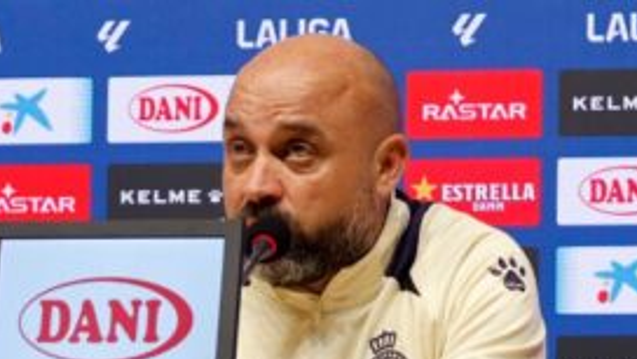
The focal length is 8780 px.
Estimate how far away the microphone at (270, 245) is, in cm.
848.7
